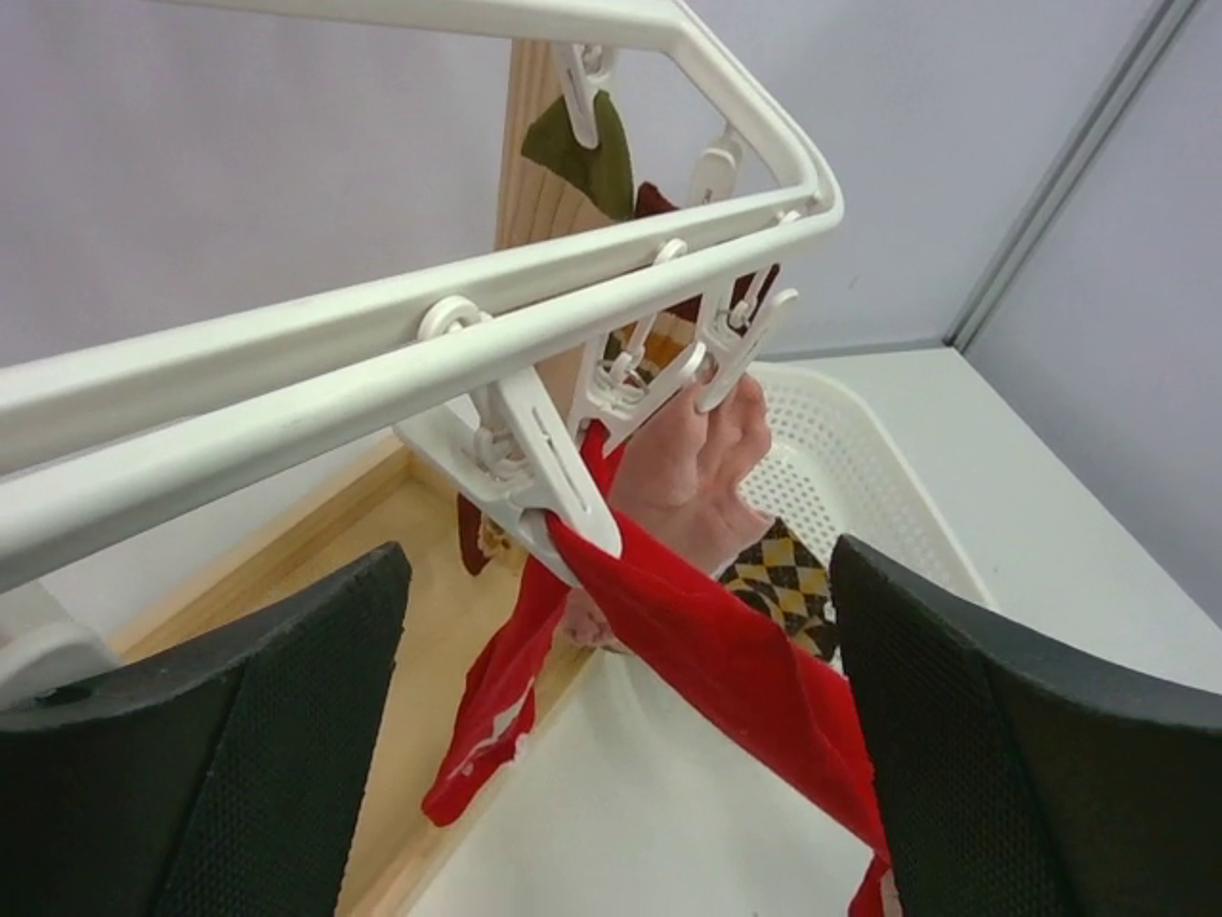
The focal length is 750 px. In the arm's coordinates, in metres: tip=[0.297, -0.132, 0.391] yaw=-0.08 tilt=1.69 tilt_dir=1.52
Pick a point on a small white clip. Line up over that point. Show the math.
Small white clip: at (715, 172)
Spot straight below the gripper: (607, 575)
Error right in the picture ≈ 0.034 m
Error up in the picture ≈ 0.174 m
Picture right, in the arm's axes = (cos(yaw), sin(yaw)) = (cos(-0.08), sin(-0.08)) = (0.997, -0.080)
Picture up, in the arm's axes = (-sin(yaw), cos(yaw)) = (0.080, 0.997)
Move = error right · picture right + error up · picture up = 0.034 · (0.997, -0.080) + 0.174 · (0.080, 0.997) = (0.048, 0.171) m
Goal = tip + move = (0.297, -0.132) + (0.048, 0.171) = (0.345, 0.039) m
Distance to move = √(0.048² + 0.171²) = 0.178 m
Lined up already (within 0.02 m)? 0.178 ≥ 0.02, so no
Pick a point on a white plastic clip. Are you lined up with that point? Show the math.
White plastic clip: at (520, 467)
Spot straight below the gripper: (607, 575)
Error right in the picture ≈ -0.020 m
Error up in the picture ≈ 0.017 m
Picture right, in the arm's axes = (cos(yaw), sin(yaw)) = (cos(-0.08), sin(-0.08)) = (0.997, -0.080)
Picture up, in the arm's axes = (-sin(yaw), cos(yaw)) = (0.080, 0.997)
Move = error right · picture right + error up · picture up = -0.020 · (0.997, -0.080) + 0.017 · (0.080, 0.997) = (-0.019, 0.019) m
Goal = tip + move = (0.297, -0.132) + (-0.019, 0.019) = (0.278, -0.113) m
Distance to move = √((-0.019)² + 0.019²) = 0.027 m
Lined up (within 0.02 m)? 0.027 ≥ 0.02, so no
